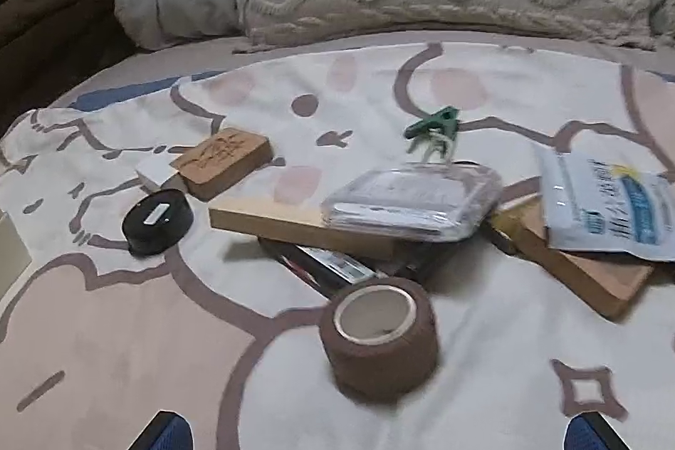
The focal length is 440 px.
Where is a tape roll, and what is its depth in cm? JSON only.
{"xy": [379, 327], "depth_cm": 15.3}
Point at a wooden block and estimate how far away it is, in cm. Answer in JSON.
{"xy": [233, 154], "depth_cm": 29.3}
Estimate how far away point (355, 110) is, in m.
0.324
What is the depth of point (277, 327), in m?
0.189
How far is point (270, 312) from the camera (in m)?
0.196
